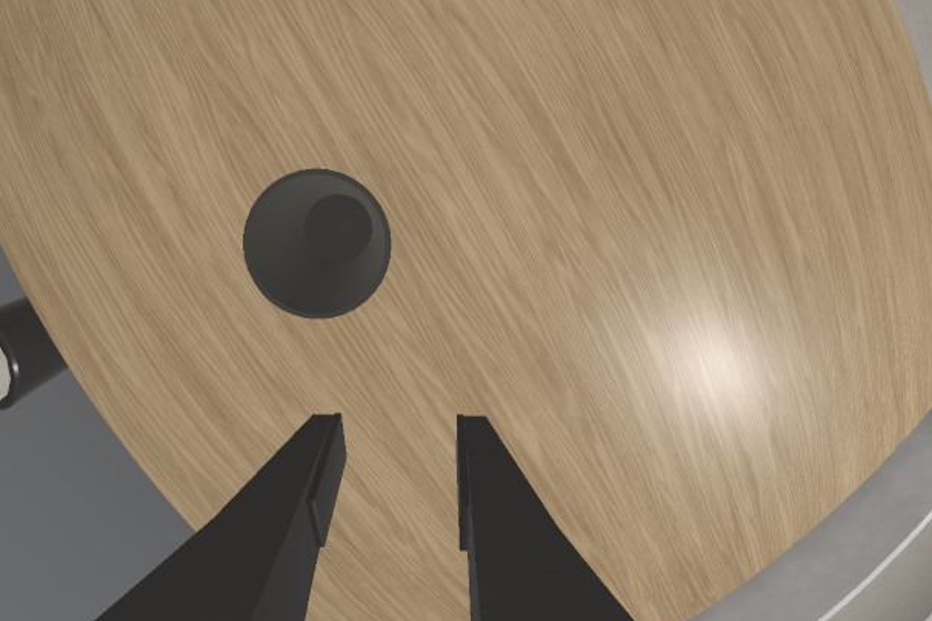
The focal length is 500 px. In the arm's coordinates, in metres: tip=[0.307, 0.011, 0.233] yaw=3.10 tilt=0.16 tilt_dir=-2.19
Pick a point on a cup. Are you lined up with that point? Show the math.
Cup: pixel (317, 243)
Where the gripper would land: (397, 264)
Error right in the image ≈ -0.055 m
Error up in the image ≈ 0.018 m
Image right, in the arm's axes = (cos(yaw), sin(yaw)) = (cos(3.10), sin(3.10)) = (-0.999, 0.042)
Image up, in the arm's axes = (-sin(yaw), cos(yaw)) = (-0.042, -0.999)
Move = error right * image right + error up * image up = -0.055 * (-0.999, 0.042) + 0.018 * (-0.042, -0.999) = (0.054, -0.020) m
New position = tip + move = (0.307, 0.011) + (0.054, -0.020) = (0.361, -0.009) m
Distance to move = sqrt(0.054^2 + (-0.020)^2) = 0.058 m
Lined up (within 0.02 m)? 0.058 >= 0.02, so no
